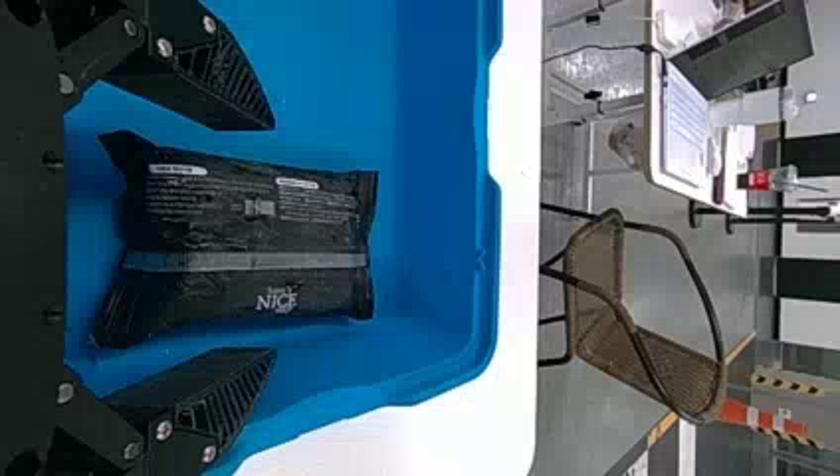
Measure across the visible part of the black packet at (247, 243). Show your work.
Physical size ≈ 11.2 cm
Edges: (128, 240), (368, 247)
Size in the image = sqrt((368 - 128)^2 + (247 - 240)^2) = 240 px
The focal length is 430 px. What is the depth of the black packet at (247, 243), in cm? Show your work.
Depth = focal length * physical size / size in the image = 430 * 11.2 / 240 = 20.1 cm
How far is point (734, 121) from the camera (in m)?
1.206
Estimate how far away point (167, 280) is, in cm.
17.1
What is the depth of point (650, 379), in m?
1.065
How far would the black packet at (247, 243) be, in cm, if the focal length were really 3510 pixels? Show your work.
Depth = focal length * physical size / size in the image = 3510 * 11.2 / 240 = 163.8 cm
